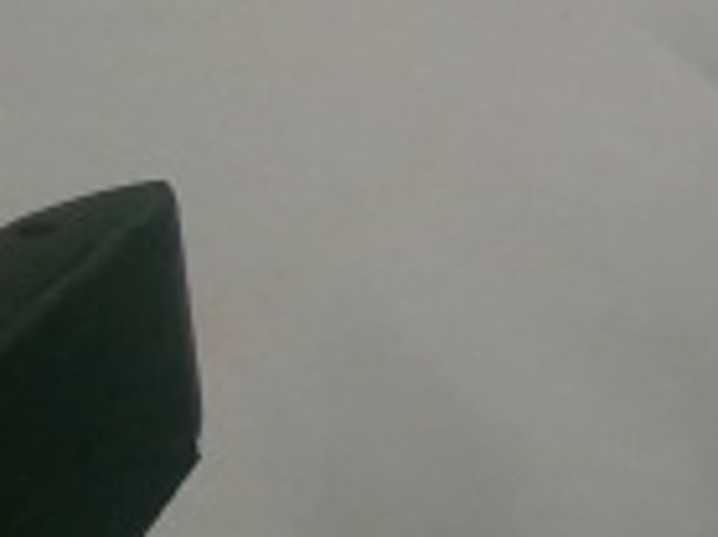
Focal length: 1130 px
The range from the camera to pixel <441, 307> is 0.163m.
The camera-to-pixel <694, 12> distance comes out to 0.188m.
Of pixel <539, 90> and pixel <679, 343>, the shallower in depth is pixel <679, 343>.
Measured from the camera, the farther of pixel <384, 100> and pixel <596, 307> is pixel <384, 100>.
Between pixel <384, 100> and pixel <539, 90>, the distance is 0.026m.
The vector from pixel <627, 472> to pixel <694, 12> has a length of 0.088m.
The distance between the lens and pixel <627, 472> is 0.143m.
